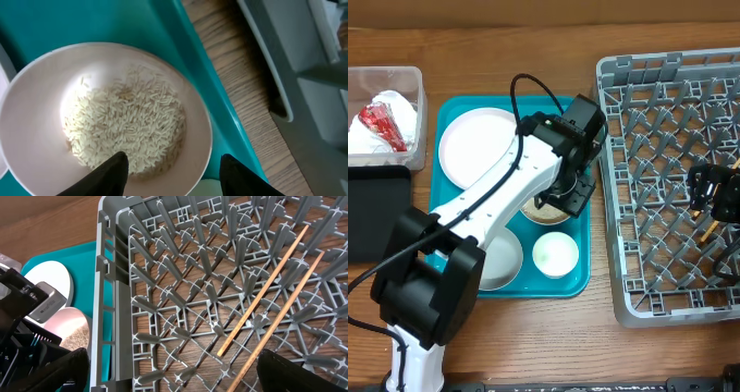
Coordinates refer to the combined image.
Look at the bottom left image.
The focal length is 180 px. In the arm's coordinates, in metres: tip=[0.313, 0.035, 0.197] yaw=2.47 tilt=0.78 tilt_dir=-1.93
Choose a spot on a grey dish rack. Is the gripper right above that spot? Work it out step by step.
Grey dish rack: at (108, 261)
Where the gripper would land: (208, 353)
Offset right in the picture ≈ -0.157 m
Offset up in the picture ≈ 0.149 m
Picture right, in the arm's axes = (cos(yaw), sin(yaw)) = (cos(2.47), sin(2.47)) = (-0.783, 0.622)
Picture up, in the arm's axes = (-sin(yaw), cos(yaw)) = (-0.622, -0.783)
Move = offset right × picture right + offset up × picture up = -0.157 × (-0.783, 0.622) + 0.149 × (-0.622, -0.783) = (0.030, -0.214) m
Goal = tip + move = (0.313, 0.035) + (0.030, -0.214) = (0.343, -0.179) m
Length of the move = √(0.030² + (-0.214)²) = 0.216 m
Lined up (within 0.02 m)? 0.216 ≥ 0.02, so no
